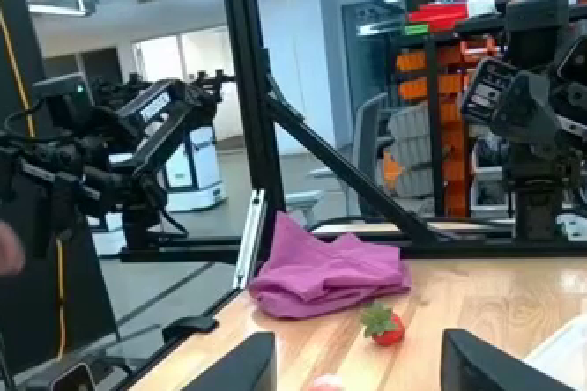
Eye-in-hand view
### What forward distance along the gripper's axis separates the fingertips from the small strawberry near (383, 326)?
Roughly 385 mm.

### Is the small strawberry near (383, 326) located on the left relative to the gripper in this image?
No.

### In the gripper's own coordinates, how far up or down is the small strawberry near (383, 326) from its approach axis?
Down: 195 mm.

